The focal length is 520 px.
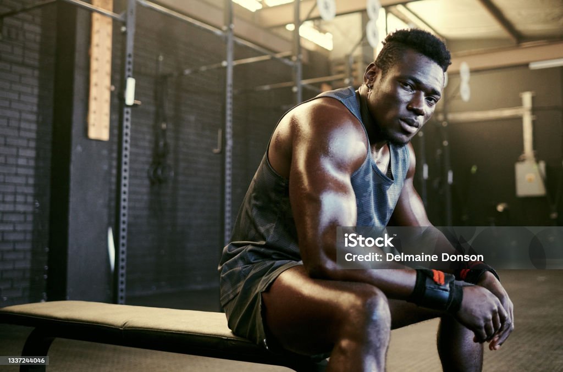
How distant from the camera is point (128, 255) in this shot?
5090 millimetres

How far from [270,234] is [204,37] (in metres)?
5.26

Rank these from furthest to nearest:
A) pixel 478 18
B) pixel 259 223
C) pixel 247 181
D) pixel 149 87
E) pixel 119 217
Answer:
pixel 478 18 > pixel 247 181 > pixel 149 87 > pixel 119 217 > pixel 259 223

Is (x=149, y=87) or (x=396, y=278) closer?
(x=396, y=278)

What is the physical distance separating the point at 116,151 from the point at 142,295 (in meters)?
1.45

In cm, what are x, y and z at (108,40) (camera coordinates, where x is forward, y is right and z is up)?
(438, -146, 122)

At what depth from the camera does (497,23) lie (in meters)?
8.56

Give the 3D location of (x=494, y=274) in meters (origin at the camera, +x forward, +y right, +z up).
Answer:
(1.47, 0.60, -0.25)

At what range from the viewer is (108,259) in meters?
4.55

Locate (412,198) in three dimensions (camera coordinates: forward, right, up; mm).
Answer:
(1679, 421, -41)

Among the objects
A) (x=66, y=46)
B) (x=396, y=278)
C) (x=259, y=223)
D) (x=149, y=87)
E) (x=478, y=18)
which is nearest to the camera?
(x=396, y=278)

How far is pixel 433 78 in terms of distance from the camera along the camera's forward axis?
4.57 feet

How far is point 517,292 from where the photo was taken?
5.22m

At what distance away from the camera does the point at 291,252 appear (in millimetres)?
1352

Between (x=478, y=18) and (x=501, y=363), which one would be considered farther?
(x=478, y=18)

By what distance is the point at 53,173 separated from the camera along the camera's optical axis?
14.4 ft

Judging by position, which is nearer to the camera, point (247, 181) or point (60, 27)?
point (60, 27)

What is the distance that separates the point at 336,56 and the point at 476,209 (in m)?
4.21

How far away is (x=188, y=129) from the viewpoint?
586 cm

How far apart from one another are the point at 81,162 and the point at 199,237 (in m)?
1.97

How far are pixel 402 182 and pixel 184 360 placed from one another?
1696 millimetres

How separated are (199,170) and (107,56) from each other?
6.35 ft

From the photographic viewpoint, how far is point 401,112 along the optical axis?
140cm
